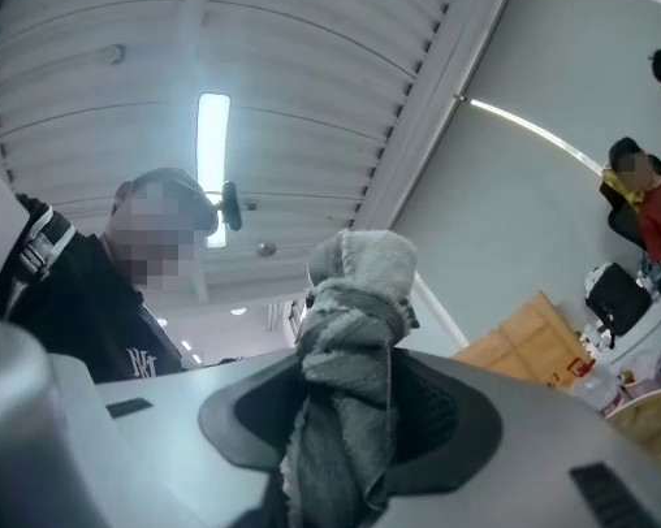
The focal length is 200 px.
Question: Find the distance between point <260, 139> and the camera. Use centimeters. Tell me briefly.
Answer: Point <260, 139> has a depth from the camera of 143.7 cm.

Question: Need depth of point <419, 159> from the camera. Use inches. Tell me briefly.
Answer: Point <419, 159> is at a depth of 74.5 in.

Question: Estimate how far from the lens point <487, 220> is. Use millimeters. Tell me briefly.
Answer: The estimated depth of point <487, 220> from the camera is 1424 mm.

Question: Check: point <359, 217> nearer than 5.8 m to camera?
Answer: yes

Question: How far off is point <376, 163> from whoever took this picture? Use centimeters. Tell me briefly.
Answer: The depth of point <376, 163> is 207.3 cm.

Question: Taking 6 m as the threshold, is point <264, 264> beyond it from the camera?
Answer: no

